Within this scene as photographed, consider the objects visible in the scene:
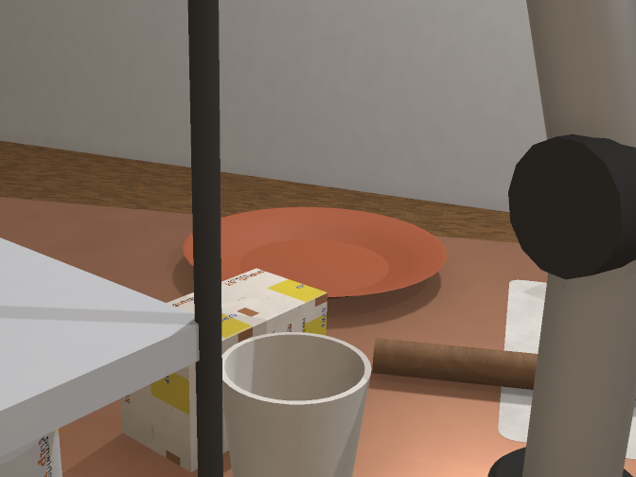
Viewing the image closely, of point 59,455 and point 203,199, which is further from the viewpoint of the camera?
point 59,455

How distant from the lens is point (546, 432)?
1.307ft

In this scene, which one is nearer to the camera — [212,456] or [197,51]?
[197,51]

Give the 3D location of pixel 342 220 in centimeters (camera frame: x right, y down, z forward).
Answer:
(2.5, -1.8, 87.4)

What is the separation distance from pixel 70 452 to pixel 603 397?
30.0 centimetres

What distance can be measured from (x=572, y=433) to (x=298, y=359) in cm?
13.6

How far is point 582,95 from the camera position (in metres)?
0.353

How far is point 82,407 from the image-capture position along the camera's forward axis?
274 mm

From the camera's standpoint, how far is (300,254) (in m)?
0.811

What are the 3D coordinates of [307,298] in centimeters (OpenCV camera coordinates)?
(-0.7, 3.8, 53.2)

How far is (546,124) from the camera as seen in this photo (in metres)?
0.376

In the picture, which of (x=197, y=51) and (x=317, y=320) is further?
(x=317, y=320)

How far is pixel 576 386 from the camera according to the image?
38.2 centimetres

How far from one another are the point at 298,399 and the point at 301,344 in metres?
0.030

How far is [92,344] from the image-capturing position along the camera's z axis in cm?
29.2

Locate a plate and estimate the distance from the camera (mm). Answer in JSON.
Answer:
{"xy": [328, 249], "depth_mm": 826}

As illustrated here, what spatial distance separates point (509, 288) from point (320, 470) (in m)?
0.412

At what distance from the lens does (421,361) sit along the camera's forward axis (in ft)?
1.898
